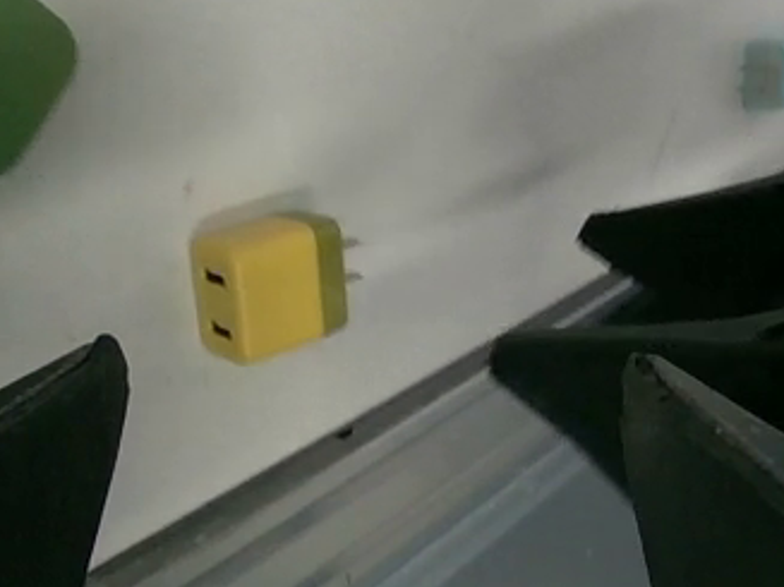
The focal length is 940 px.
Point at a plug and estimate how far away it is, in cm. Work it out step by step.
Position in the image: (269, 286)
Opposite edges: (193, 283), (346, 283)
Span in the image = 346 - 193 = 153 px
Real span ≈ 5.1 cm
Depth = focal length · real span / span in the image = 940 · 5.1 / 153 = 31.3 cm
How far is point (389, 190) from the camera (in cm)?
36.6
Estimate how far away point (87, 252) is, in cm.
27.6
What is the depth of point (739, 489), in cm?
9.8
